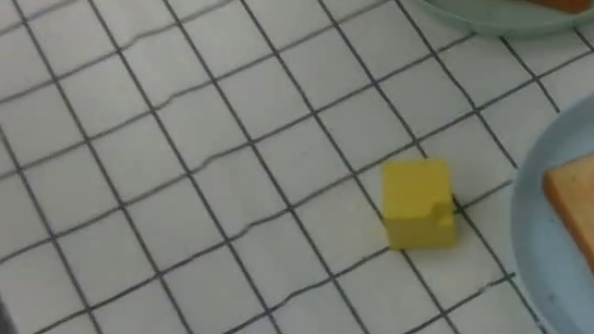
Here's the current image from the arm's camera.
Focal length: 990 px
Swinging the camera left or right would put the yellow block located at (x=419, y=213) farther from the centre of view. Which is it? Left
If the photo were rotated a quarter turn counterclockwise, would the yellow block located at (x=419, y=213) end up nearer the bottom or top? Top
